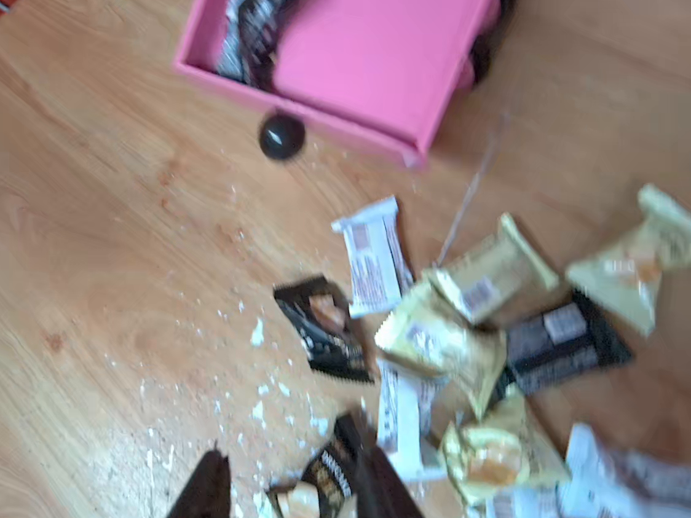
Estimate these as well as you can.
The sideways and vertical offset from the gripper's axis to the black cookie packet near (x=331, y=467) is 2.3 centimeters right and 14.7 centimeters down.
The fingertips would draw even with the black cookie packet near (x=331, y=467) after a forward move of 10.9 centimeters.
